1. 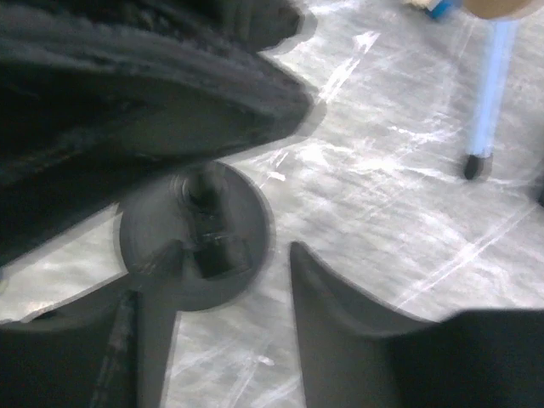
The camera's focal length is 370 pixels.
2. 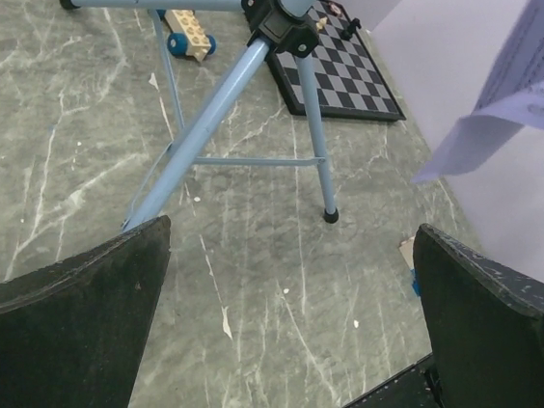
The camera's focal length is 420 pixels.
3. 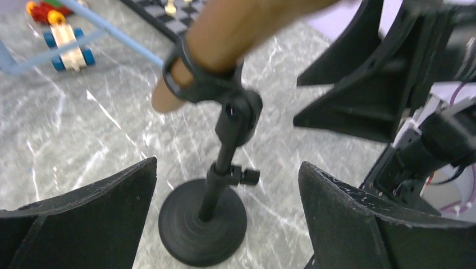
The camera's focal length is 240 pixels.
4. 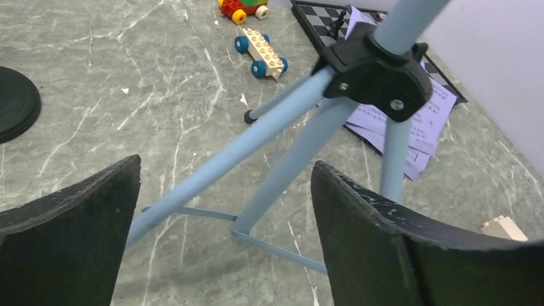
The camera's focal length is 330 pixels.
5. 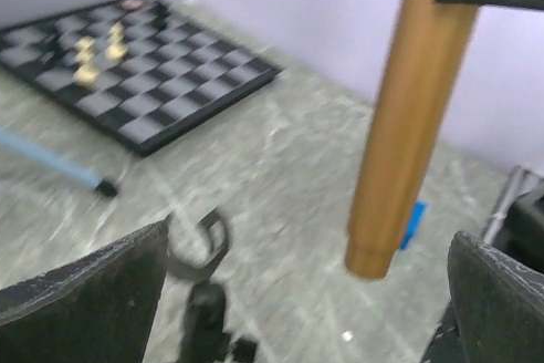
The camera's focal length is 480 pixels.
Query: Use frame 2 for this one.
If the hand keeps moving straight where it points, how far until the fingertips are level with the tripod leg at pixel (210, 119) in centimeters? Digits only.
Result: 12.3
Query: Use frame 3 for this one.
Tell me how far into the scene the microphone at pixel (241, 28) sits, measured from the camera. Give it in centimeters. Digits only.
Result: 10.9
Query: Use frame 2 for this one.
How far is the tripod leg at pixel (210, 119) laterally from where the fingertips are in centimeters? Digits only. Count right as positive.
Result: -5.9
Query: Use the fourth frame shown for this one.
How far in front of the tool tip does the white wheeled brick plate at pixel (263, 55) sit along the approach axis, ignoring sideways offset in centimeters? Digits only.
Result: 36.9
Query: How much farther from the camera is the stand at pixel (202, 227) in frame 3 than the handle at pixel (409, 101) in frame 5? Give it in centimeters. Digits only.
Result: 9.6
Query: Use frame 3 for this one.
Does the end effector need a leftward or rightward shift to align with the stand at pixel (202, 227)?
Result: left
